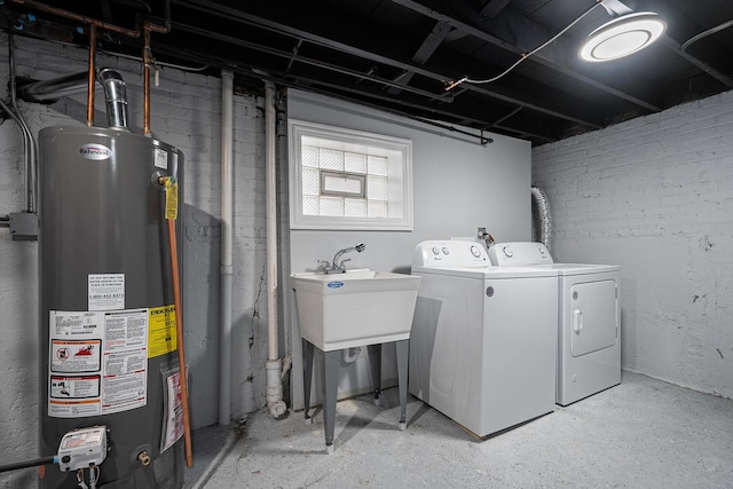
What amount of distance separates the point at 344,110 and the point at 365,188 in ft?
1.81

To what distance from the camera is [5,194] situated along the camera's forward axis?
1.41 m

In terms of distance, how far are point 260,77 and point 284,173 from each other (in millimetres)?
573

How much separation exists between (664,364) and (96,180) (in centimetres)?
368

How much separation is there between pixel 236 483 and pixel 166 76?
2.13m

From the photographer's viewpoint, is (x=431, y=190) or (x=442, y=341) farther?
(x=431, y=190)

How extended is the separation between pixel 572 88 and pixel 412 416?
272 cm

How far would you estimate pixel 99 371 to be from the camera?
105 centimetres

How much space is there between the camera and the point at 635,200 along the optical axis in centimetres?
253

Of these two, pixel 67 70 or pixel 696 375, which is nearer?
pixel 67 70

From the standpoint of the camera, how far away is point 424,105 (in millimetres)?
2283

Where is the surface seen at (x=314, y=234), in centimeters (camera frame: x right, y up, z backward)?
(-34, 7, -203)

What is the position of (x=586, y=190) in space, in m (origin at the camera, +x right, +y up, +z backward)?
(2.04, 0.50, -2.84)

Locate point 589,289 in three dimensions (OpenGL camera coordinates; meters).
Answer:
(1.53, -0.31, -2.12)

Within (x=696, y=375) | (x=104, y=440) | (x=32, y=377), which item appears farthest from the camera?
(x=696, y=375)

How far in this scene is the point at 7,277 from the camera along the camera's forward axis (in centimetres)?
140

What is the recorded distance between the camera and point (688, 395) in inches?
84.6

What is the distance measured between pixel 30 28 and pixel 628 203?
3.89m

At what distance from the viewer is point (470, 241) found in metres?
2.51

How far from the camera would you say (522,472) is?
1434mm

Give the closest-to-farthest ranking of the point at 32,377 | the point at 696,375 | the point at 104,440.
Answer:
the point at 104,440 < the point at 32,377 < the point at 696,375

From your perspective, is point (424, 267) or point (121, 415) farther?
point (424, 267)

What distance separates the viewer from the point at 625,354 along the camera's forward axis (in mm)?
2613
